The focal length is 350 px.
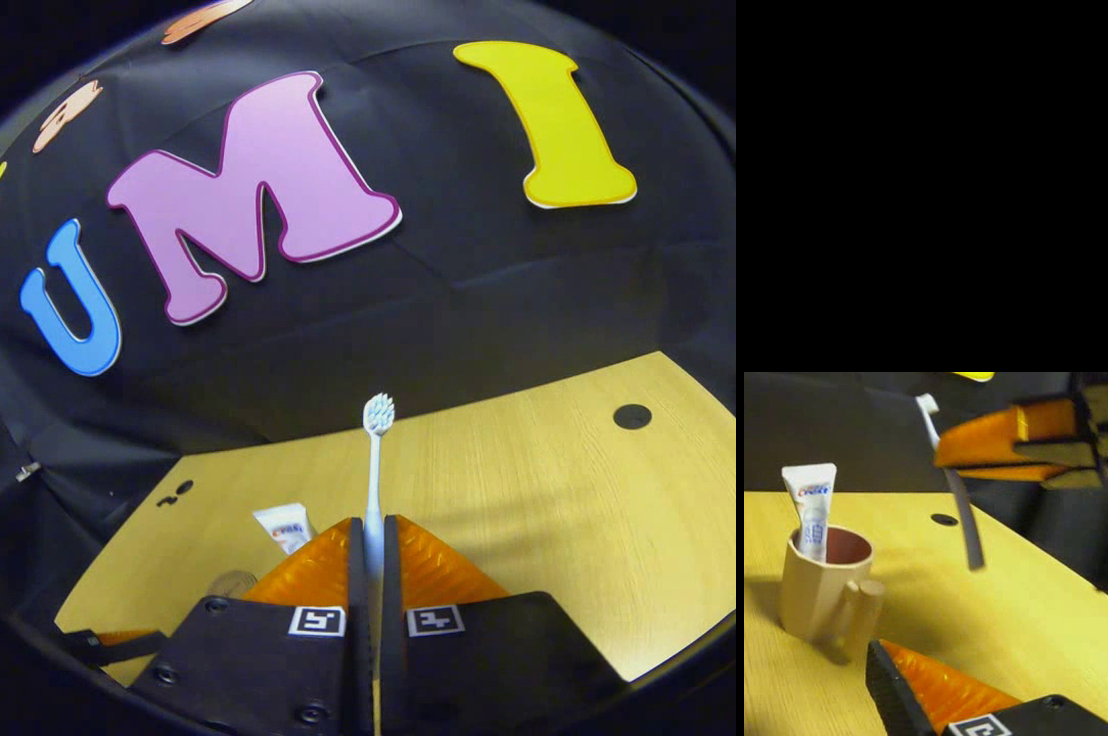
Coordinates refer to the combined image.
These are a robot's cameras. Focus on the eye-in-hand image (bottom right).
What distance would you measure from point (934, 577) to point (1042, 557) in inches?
8.87

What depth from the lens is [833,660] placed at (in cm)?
28.1

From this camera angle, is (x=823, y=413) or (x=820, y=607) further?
(x=823, y=413)

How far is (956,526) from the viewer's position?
0.659 meters

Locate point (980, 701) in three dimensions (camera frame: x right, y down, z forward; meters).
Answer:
(0.025, 0.059, 0.115)

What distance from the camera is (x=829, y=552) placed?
1.029ft

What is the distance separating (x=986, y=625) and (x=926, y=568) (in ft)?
0.469

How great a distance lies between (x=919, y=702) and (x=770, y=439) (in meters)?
0.510

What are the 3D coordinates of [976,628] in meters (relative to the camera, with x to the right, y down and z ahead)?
(0.062, 0.095, 0.389)

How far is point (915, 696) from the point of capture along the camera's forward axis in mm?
117

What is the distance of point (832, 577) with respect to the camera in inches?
10.15

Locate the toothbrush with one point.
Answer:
(954,486)

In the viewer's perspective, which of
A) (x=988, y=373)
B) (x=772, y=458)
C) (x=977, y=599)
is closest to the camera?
(x=977, y=599)

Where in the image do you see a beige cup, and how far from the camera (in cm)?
(825,597), 26.7 cm

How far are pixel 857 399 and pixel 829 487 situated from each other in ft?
1.059

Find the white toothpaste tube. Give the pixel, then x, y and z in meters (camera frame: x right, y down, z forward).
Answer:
(812, 510), at (-0.090, -0.038, 0.263)

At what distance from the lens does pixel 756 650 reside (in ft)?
0.841

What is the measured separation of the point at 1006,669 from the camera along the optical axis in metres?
0.331

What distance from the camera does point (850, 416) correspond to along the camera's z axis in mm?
520

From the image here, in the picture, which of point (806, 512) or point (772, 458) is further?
point (772, 458)
